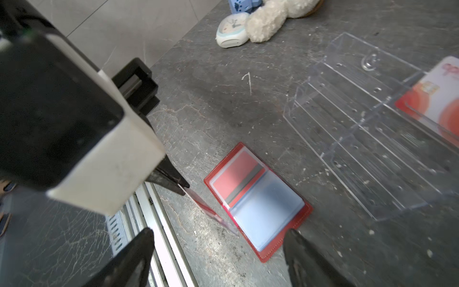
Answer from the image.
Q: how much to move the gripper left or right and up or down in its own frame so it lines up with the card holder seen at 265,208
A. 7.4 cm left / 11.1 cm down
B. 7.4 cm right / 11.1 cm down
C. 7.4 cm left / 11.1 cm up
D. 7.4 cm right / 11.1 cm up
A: B
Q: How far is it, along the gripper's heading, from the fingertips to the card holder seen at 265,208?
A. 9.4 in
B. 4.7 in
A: B
